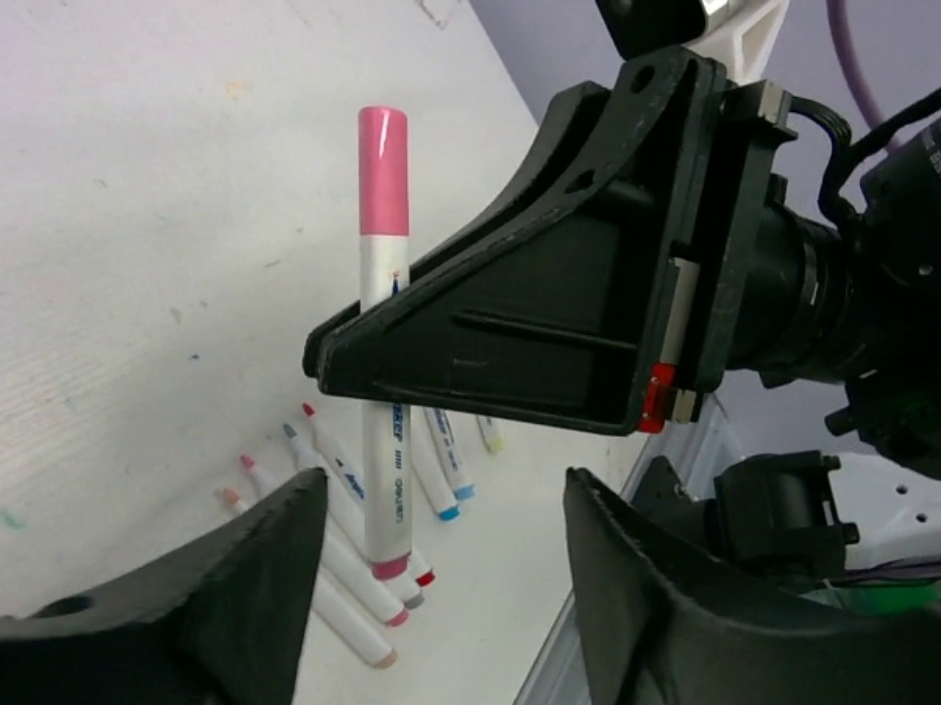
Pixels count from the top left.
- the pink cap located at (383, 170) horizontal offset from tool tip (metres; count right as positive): -0.017
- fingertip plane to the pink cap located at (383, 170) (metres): 0.053
